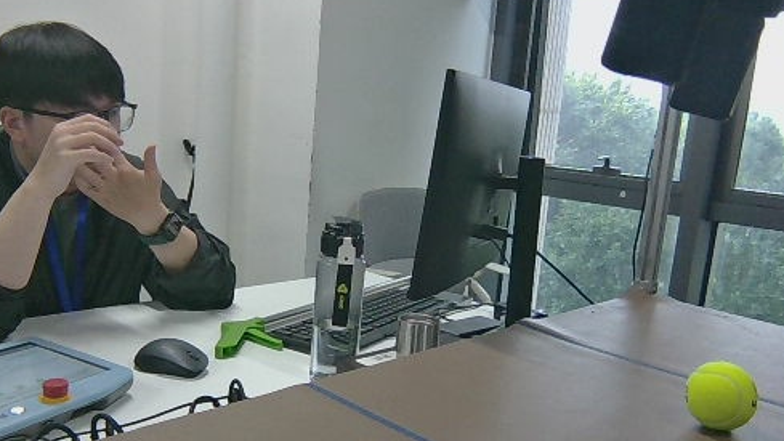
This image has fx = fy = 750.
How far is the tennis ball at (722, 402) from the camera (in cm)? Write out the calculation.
Physical size ≈ 6.7 cm
Edges: (722, 361), (722, 430)
Size in the image = 430 - 361 = 69 px
Depth = focal length · physical size / size in the image = 750 · 6.7 / 69 = 72.8 cm
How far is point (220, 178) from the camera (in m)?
2.693
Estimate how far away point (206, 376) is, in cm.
105.9
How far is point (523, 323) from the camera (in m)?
1.085
